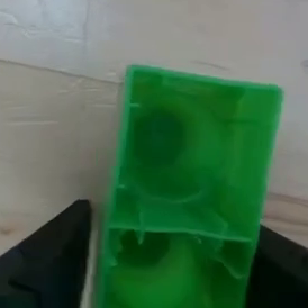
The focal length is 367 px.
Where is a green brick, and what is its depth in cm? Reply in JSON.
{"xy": [189, 198], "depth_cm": 8.9}
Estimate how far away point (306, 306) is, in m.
0.060
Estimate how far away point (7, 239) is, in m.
0.106
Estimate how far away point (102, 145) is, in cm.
10.5
